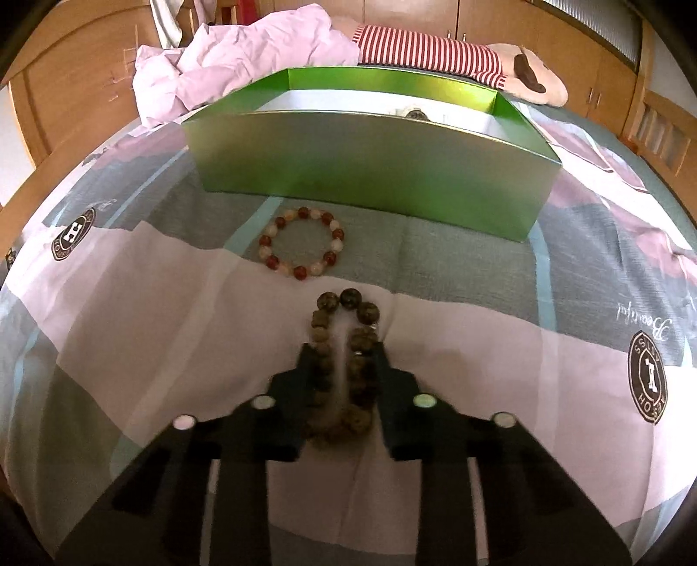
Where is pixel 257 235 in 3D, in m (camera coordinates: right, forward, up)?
(-0.059, 0.172, 0.032)

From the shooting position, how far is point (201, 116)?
16.9 cm

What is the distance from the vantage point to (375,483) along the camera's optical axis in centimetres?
8.7

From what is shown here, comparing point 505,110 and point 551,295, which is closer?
point 551,295

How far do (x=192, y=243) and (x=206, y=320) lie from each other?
0.070m

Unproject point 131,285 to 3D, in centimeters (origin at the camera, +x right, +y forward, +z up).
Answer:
(-15.2, 14.7, -0.2)

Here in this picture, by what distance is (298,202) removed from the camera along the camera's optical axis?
19.1cm

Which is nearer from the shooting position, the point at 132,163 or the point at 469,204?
the point at 469,204

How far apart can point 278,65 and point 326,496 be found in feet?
2.118

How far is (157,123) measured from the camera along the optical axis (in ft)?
1.240

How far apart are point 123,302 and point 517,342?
0.248 meters

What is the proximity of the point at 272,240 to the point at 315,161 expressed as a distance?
5.9 centimetres

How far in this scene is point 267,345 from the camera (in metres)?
0.126

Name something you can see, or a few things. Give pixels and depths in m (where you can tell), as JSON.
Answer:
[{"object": "green box", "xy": [370, 174], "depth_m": 0.161}, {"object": "dark beaded bracelet", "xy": [344, 362]}]

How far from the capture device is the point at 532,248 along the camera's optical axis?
0.161m

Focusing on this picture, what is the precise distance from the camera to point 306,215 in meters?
0.180

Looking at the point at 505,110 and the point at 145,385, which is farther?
the point at 505,110

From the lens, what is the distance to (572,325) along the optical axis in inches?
4.86
